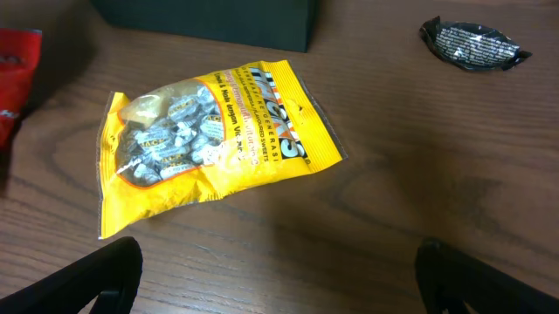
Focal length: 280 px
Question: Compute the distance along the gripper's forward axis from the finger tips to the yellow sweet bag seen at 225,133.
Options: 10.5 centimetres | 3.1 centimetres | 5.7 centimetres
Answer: 10.5 centimetres

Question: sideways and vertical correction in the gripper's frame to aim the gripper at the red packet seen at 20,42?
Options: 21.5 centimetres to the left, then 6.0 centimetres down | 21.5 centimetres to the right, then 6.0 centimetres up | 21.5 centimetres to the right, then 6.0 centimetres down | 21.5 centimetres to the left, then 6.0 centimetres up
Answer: 21.5 centimetres to the left, then 6.0 centimetres up

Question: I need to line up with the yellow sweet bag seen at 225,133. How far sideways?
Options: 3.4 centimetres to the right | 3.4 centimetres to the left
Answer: 3.4 centimetres to the left

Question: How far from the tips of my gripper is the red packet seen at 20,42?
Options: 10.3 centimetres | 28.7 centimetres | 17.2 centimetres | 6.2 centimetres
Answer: 28.7 centimetres

